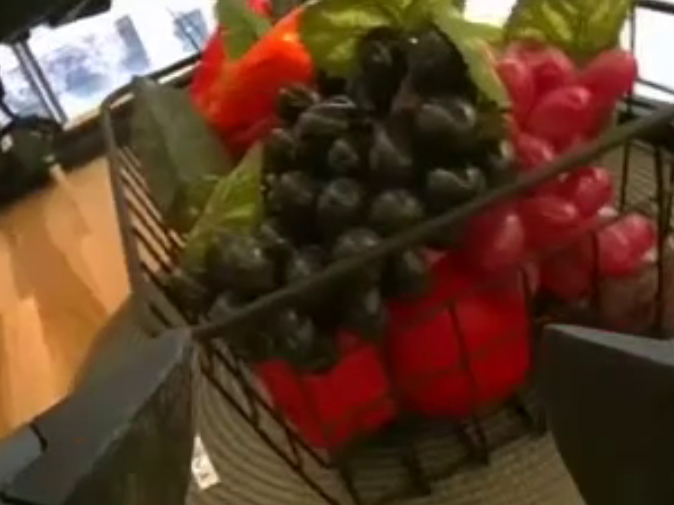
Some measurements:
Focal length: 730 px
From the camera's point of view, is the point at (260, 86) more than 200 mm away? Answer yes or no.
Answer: Yes
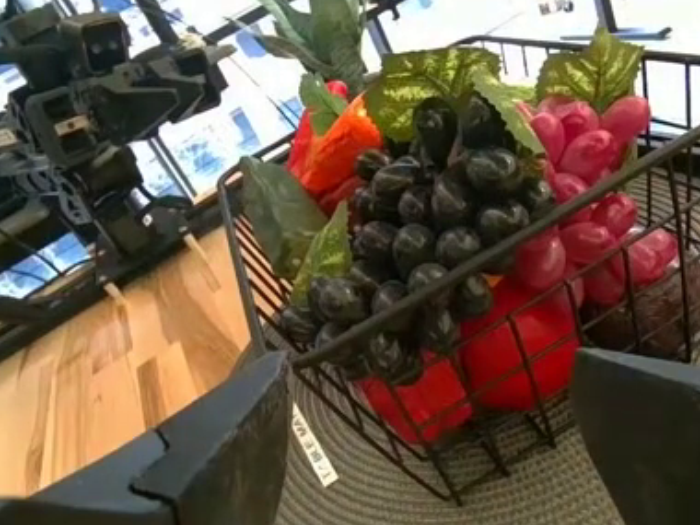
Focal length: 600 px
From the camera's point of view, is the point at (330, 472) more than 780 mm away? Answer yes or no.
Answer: No
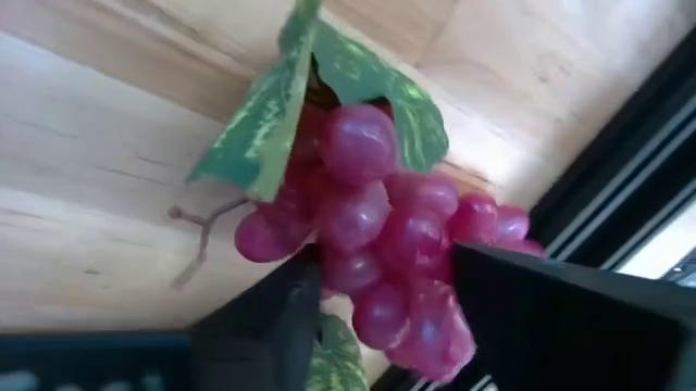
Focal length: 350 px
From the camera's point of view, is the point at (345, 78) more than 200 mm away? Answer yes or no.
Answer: No
